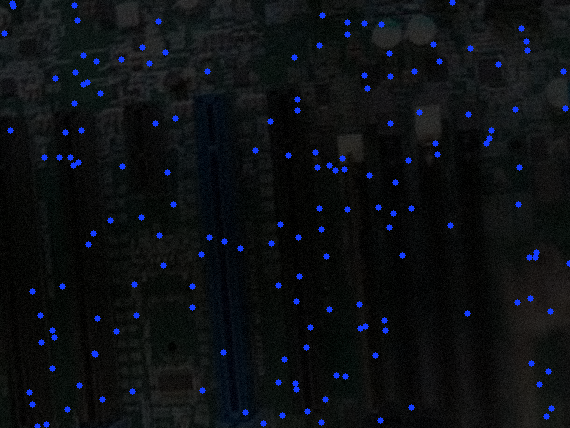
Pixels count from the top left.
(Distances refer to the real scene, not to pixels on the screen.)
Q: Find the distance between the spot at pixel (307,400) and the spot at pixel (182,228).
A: 6.1 centimetres.
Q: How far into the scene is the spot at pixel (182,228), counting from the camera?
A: 21.5 centimetres.
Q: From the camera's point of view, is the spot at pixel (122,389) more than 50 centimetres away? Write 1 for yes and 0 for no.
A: 0
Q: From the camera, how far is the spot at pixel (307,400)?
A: 19.9 centimetres.
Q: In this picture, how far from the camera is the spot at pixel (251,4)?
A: 21.2 centimetres.
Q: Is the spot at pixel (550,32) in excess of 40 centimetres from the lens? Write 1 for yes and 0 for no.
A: 0
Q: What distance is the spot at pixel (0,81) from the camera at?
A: 22.3 centimetres.
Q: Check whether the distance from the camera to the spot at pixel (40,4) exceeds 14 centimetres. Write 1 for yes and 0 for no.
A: 1
